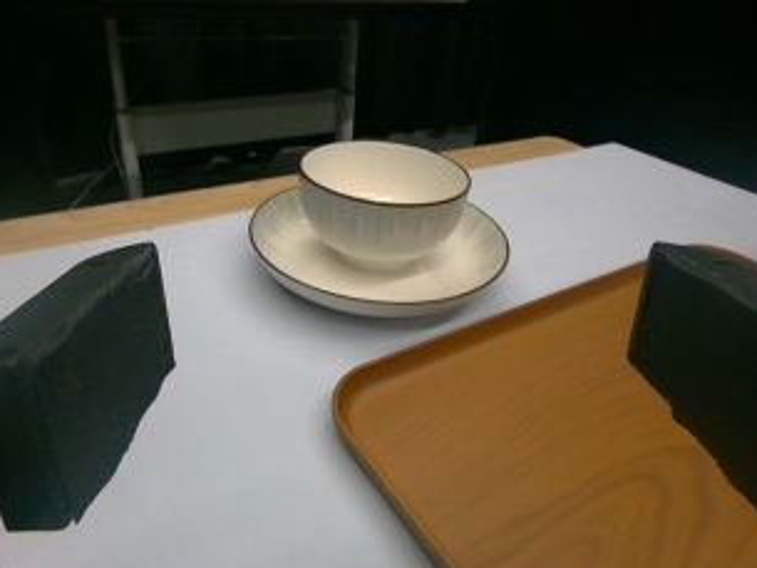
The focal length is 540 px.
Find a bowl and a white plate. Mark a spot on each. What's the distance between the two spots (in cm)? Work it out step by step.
Bowl: at (373, 172), depth ≈ 41.1 cm
White plate: at (336, 279), depth ≈ 37.4 cm
Offset across the image ≈ 8.7 cm
Depth offset = 41.1 - 37.4 = 3.7 cm
Straight-line distance = sqrt(offset across the image^2 + depth offset^2) = sqrt(8.7^2 + 3.7^2) = 9.5 cm
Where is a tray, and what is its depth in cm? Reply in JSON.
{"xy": [534, 465], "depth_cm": 25.4}
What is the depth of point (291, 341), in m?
0.32
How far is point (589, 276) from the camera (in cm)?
41.2
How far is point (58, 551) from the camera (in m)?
0.20
